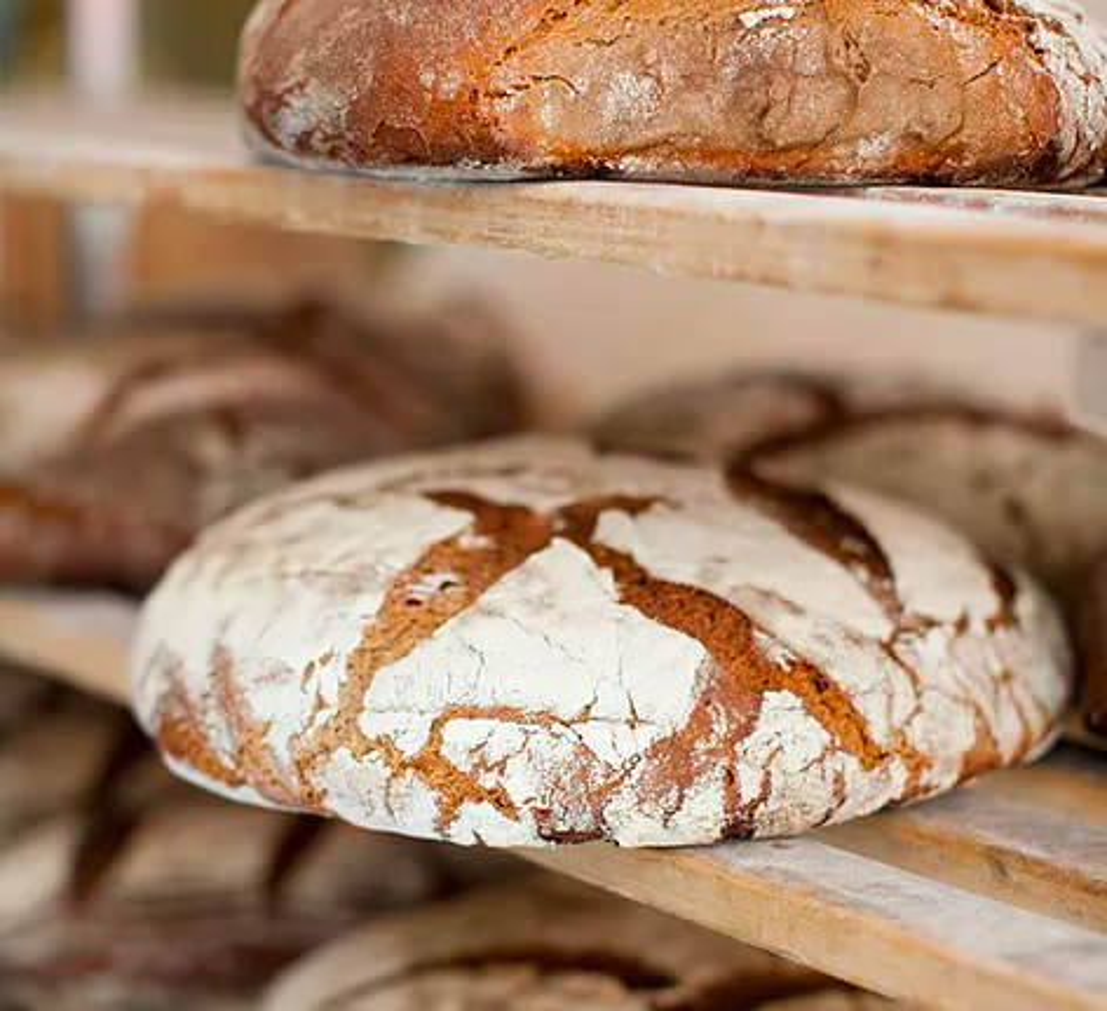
Q1. Compute the depth of the round sourdough loaf seen at (589, 650) in camera coordinates. Use cm.
A1. 83.3 cm

Q2. Is the surface at (155, 439) or the surface at (557, 761) the nearer one?
A2. the surface at (557, 761)

Q3. Is the surface at (1007, 817) more than 100 cm from where the picture was taken? Write 1 for yes and 0 for no.
A3. 0

Q4. Measure how far the surface at (1007, 817) and the round sourdough loaf seen at (589, 650) are from each other. Use cm.
A4. 14.1 cm

Q5. The surface at (721, 599) — depth? Use cm.
A5. 85.7 cm

